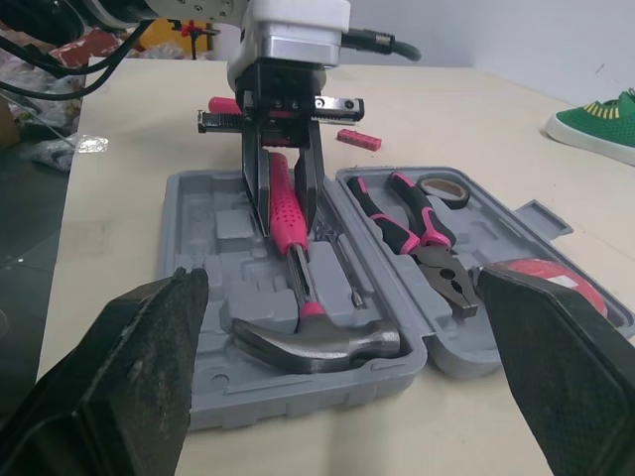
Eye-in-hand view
**Question:** Tell me how far into the scene the hammer at pixel x=297, y=343 sits, measured from the camera. Give it in centimeters.
**Answer:** Around 17.6 centimetres.

**Question:** How far off is the spot at x=342, y=111 from whoever took this picture? Give it in centimeters.
**Answer:** Looks like 24.9 centimetres.

**Question:** Identify the one closer to the camera: the pink bit strip at pixel x=359, y=138 or the spot at x=365, y=312.
**Answer:** The spot at x=365, y=312 is in front.

**Question:** For this image, determine the depth of the spot at x=336, y=395. Give it in centimeters.
**Answer:** The spot at x=336, y=395 sits about 16.5 centimetres away.

**Question:** Note to self: check how much farther the spot at x=266, y=163 is from the camera than the spot at x=441, y=387. Give it in centimeters.
**Answer:** My estimate is 5.1 centimetres.

**Question:** what depth is the spot at x=346, y=427 at
Give it in centimeters.
**Answer:** Somewhere near 16.7 centimetres.

